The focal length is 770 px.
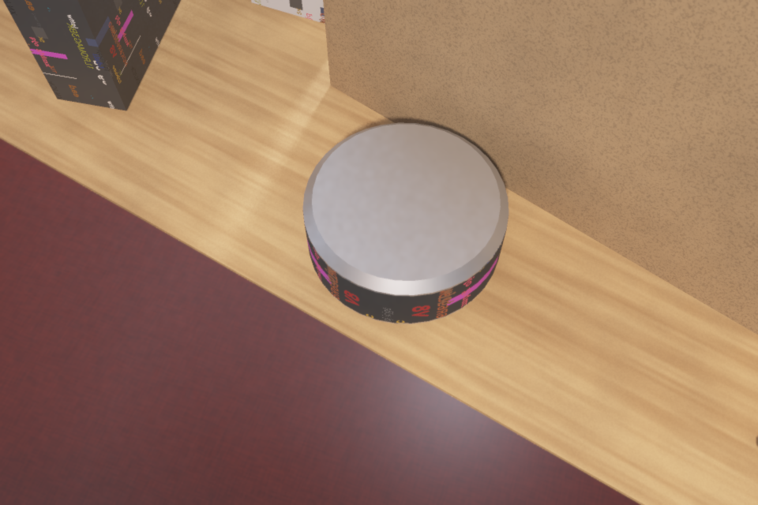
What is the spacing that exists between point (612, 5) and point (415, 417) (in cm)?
106.9

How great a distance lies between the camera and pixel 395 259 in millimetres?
299

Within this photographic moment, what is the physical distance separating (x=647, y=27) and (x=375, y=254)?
126 millimetres

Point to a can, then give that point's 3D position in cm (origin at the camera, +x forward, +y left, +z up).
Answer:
(405, 222), at (30.8, -1.1, 1.2)

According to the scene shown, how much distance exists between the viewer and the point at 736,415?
303 millimetres

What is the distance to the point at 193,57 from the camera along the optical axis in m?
0.400

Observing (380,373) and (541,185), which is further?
(380,373)

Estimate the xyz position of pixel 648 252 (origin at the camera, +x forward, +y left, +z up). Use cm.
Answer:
(32.6, -11.5, 0.0)

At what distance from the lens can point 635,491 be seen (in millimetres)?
289

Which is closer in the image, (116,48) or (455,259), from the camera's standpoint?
(455,259)

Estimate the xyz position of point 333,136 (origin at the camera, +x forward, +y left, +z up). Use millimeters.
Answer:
(374, 22, 57)

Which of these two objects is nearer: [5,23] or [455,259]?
[455,259]

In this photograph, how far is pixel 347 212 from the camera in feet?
1.017

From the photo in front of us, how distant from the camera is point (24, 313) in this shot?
4.444 ft

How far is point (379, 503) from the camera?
3.904 ft

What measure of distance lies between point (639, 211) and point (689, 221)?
2.1 cm

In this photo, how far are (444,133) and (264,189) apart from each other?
0.292ft

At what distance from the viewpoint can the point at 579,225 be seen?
0.343 metres
